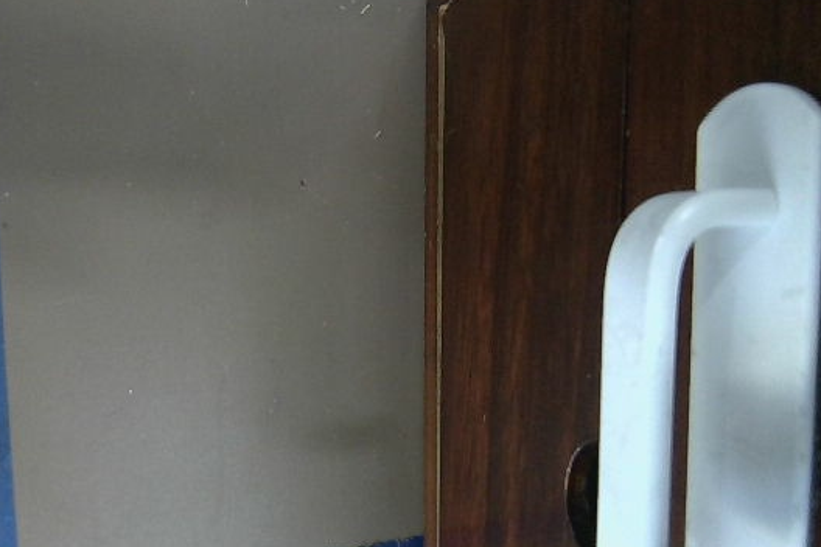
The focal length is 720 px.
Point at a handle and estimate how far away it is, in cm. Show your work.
Location: (762, 140)
Endpoints: (602, 375), (813, 386)
Apparent size = √((813 − 602)² + (386 − 375)²) = 211 px
Actual size ≈ 3.9 cm
Depth = focal length × actual size ÷ apparent size = 720 × 3.9 ÷ 211 = 13.3 cm
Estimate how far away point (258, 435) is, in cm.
27.7
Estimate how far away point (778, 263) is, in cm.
14.0
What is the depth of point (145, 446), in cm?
26.0
